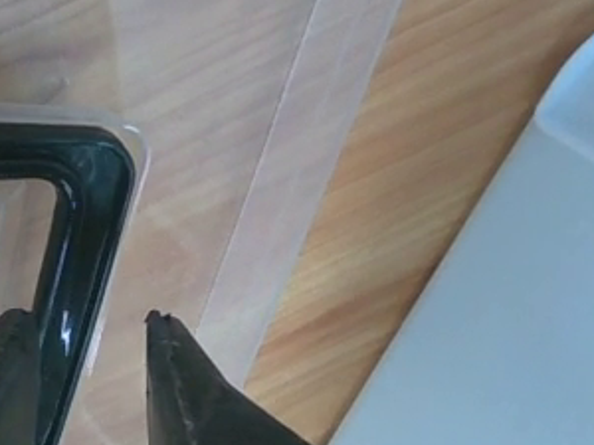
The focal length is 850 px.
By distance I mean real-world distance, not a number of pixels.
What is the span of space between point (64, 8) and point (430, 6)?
8.8 cm

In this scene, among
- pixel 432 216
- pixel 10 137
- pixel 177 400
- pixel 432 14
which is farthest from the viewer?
pixel 432 216

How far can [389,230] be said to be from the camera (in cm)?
23.5

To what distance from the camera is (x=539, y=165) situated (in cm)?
23.4

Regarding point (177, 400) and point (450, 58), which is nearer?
point (177, 400)

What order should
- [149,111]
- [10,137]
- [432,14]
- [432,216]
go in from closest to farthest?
1. [10,137]
2. [149,111]
3. [432,14]
4. [432,216]

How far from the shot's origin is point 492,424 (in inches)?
9.25

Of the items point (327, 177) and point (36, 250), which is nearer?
point (36, 250)

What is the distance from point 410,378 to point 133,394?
85mm

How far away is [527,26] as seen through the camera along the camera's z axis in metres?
0.222

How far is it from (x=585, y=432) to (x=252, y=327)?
0.082m

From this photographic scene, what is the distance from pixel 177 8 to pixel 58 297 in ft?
0.193

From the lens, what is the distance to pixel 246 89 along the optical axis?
0.179 metres

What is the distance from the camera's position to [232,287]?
21.1 cm

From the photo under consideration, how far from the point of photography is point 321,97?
0.634 ft

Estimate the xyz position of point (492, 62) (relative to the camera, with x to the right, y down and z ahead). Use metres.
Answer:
(0.046, -0.039, 0.222)

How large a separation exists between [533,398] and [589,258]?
3.8 centimetres

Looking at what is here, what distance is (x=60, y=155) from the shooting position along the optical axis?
145 mm

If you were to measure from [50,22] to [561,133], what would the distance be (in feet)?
0.451

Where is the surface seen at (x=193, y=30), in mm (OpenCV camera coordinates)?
(-20, -37, 163)

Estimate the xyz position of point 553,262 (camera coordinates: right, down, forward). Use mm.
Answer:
(62, 10, 229)

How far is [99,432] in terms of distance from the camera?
21.2 cm
